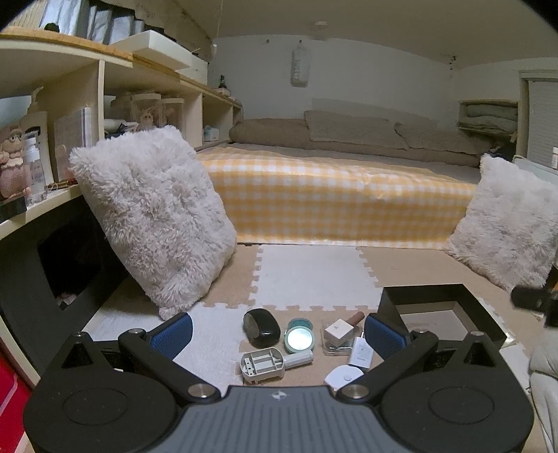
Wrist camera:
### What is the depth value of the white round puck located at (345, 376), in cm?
33 centimeters

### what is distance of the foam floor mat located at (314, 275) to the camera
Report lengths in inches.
24 inches

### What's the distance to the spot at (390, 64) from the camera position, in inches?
63 inches

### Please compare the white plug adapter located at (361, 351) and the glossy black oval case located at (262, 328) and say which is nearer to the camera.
The white plug adapter

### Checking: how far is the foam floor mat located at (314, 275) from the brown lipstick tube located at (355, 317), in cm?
20 centimeters

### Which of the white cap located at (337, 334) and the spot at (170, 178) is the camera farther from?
The spot at (170, 178)

